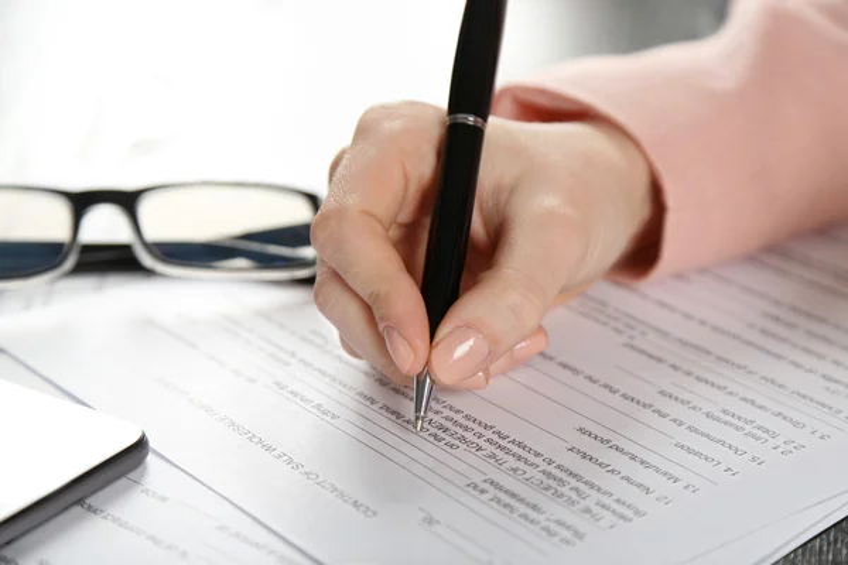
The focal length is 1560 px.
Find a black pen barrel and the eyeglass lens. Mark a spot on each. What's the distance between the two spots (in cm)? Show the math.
Black pen barrel: pixel (450, 222), depth: about 38.4 cm
Eyeglass lens: pixel (228, 226), depth: about 49.9 cm
Difference across the image: about 6.9 cm
Depth difference = 49.9 - 38.4 = 11.5 cm
Total distance = sqrt(difference across the image^2 + depth difference^2) = sqrt(6.9^2 + 11.5^2) = 13.4 cm
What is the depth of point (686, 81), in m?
0.493
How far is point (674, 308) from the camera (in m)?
0.464
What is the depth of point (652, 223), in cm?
47.7
